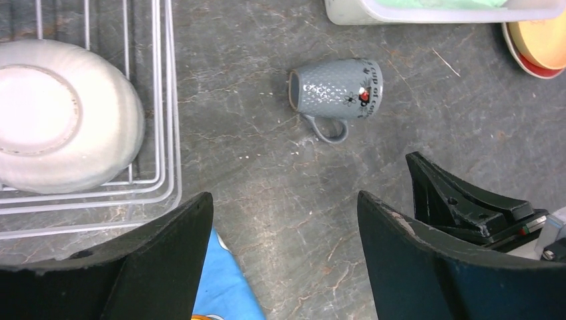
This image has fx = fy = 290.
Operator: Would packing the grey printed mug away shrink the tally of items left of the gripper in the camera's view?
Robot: no
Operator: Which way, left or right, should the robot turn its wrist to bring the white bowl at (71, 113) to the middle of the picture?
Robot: left
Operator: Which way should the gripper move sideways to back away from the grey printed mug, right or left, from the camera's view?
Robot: left
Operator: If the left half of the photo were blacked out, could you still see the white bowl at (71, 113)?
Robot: no
